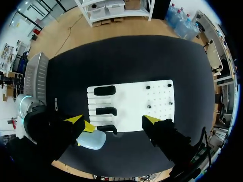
**Question:** Give me the depth of the end stand at (107, 129).
Options: 9 inches | 4 inches | 18 inches | 38 inches
**Answer:** 9 inches

**Question:** Give me the depth of pixel (127, 84).
Options: 10 inches | 18 inches
**Answer:** 10 inches

**Question:** Give me the depth of pixel (79, 151).
Options: 10 inches | 41 inches | 5 inches | 20 inches
**Answer:** 10 inches

**Question:** Give me the depth of pixel (100, 113).
Options: 9 inches | 2 inches | 4 inches
**Answer:** 9 inches

**Question:** Give me the depth of pixel (131, 87).
Options: 10 inches | 19 inches
**Answer:** 10 inches

**Question:** Give me the depth of pixel (73, 88).
Options: 3 inches | 11 inches | 6 inches | 20 inches
**Answer:** 11 inches

